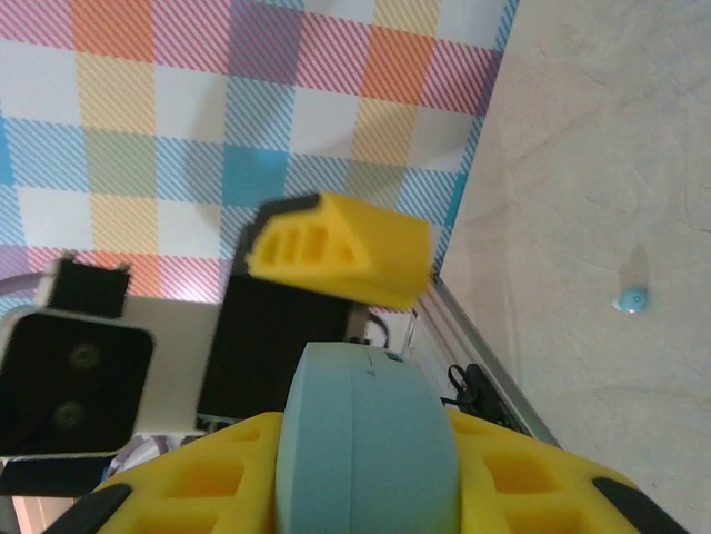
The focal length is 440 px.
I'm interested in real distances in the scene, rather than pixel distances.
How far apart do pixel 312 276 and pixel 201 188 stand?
549mm

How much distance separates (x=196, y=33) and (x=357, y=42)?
0.658 ft

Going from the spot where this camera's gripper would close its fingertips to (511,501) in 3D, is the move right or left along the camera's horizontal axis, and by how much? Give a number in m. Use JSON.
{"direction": "right", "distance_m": 0.020}

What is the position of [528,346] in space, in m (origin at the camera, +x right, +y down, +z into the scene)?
(0.190, 0.083, 0.464)

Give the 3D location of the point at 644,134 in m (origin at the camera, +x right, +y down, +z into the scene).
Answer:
(0.233, -0.106, 0.342)

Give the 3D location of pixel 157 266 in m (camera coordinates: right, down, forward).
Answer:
(-0.291, -0.003, 0.654)

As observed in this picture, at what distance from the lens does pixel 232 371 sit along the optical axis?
15.8cm

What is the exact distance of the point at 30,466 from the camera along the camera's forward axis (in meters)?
0.505

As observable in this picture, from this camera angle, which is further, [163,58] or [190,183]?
[190,183]

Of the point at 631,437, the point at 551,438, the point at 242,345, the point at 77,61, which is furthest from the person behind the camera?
the point at 77,61

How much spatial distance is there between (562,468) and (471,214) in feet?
1.846

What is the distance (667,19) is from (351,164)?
39.1cm

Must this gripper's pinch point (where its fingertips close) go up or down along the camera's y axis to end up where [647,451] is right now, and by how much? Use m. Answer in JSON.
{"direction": "down", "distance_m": 0.101}

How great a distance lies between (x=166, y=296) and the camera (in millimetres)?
679

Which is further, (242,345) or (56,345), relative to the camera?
(242,345)

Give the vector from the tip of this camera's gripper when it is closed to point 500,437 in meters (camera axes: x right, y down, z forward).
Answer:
(0.024, -0.006, -0.018)

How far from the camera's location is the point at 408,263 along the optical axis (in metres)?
0.104

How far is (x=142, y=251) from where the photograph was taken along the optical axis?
64.1 cm

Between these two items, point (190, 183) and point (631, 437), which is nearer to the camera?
point (631, 437)

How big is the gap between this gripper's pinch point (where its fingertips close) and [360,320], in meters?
0.082

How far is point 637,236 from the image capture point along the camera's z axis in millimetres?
343

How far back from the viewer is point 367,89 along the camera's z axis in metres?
0.593

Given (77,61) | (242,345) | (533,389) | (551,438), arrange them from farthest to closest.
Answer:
(77,61) > (533,389) > (551,438) > (242,345)

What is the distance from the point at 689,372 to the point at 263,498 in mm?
342

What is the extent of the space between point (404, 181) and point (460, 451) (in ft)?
2.029

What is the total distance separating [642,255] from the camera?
336 millimetres

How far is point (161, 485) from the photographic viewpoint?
0.205 feet
